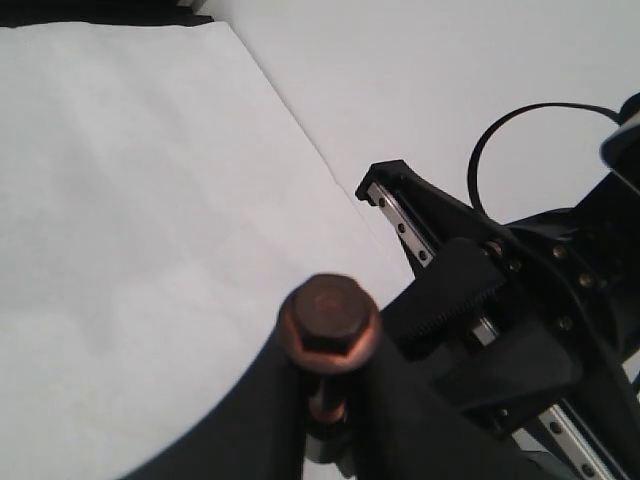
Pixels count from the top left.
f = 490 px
Q: distance from camera to the copper bolt at pixel 328,321?
A: 1.7 in
B: 3.2 in
A: B
Q: Point 103,119 or point 291,278: which one is nearer the camera?
A: point 291,278
B: point 103,119
A: B
Q: What is the distance between the camera and point 78,432?
A: 7.6 in
B: 14.5 in
A: B
Q: If I'm looking through this camera, how far away is point 312,228?
A: 28.1 in
B: 58.4 in
C: 13.6 in
D: 121.3 in
A: A
Q: Quick check: how far is the copper bolt at pixel 328,321 from point 291,278?
A: 12.0 in
B: 21.6 in
C: 6.7 in
D: 3.7 in
A: B
Q: Roughly how far is point 312,228 from point 103,119 in the actual scene?
A: 58.7 in
B: 26.8 in
C: 5.6 in
D: 12.2 in
A: D
Q: Give the depth of point 225,142 relative to the camera.
A: 51.0 in
B: 26.3 in
A: B
